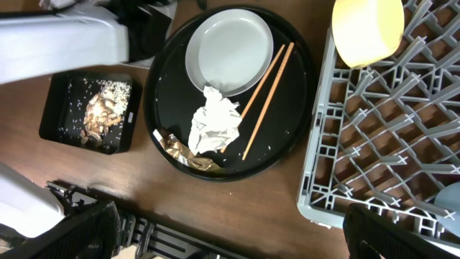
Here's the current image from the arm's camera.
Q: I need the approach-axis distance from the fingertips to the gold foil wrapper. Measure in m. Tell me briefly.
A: Roughly 0.343 m ahead of the tips.
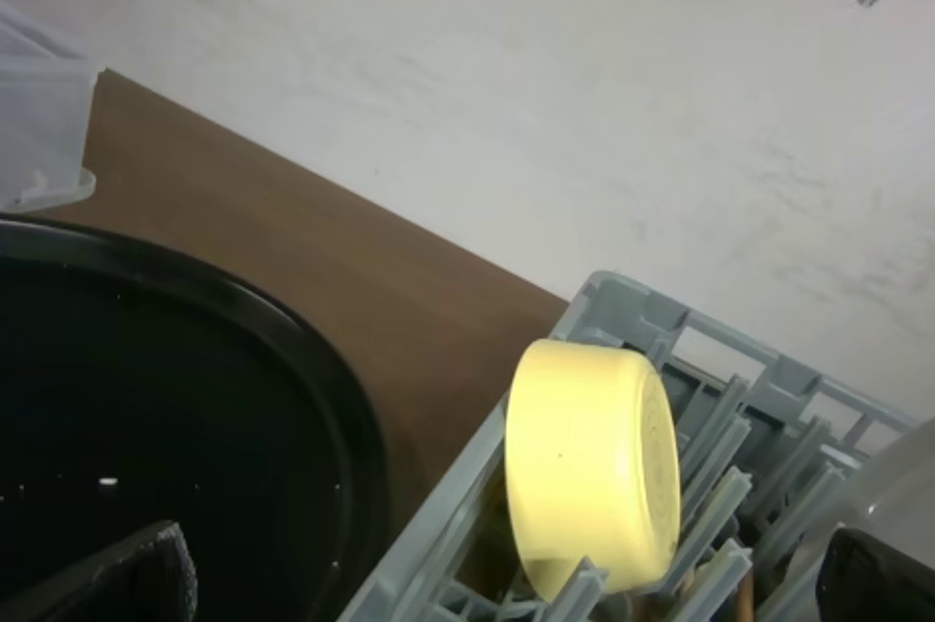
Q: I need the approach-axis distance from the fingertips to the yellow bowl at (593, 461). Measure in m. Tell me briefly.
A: Roughly 0.127 m ahead of the tips.
